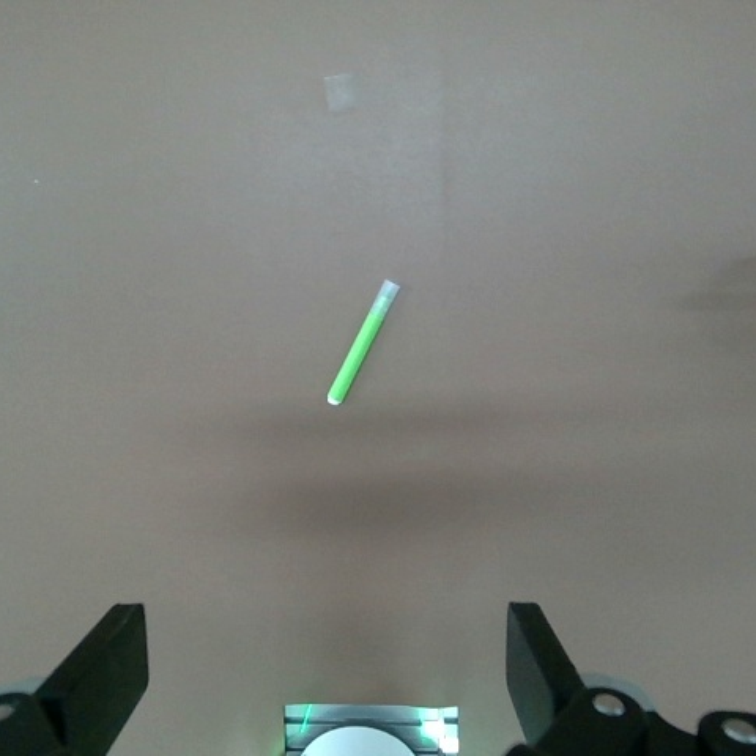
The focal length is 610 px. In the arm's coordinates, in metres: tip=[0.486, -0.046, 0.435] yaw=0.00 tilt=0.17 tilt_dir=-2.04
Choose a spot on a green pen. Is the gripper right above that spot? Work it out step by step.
Green pen: pixel (363, 342)
Where the gripper would land: (391, 340)
Error right in the image ~ -0.028 m
Error up in the image ~ 0.000 m
Image right, in the arm's axes = (cos(yaw), sin(yaw)) = (cos(0.00), sin(0.00)) = (1.000, 0.000)
Image up, in the arm's axes = (-sin(yaw), cos(yaw)) = (0.000, 1.000)
Move = error right * image right + error up * image up = -0.028 * (1.000, 0.000) + 0.000 * (0.000, 1.000) = (-0.028, 0.000) m
Target = tip + move = (0.486, -0.046) + (-0.028, 0.000) = (0.458, -0.046) m
Distance to move = sqrt((-0.028)**2 + 0.000**2) = 0.028 m
Lined up (within 0.02 m)? 0.028 >= 0.02, so no
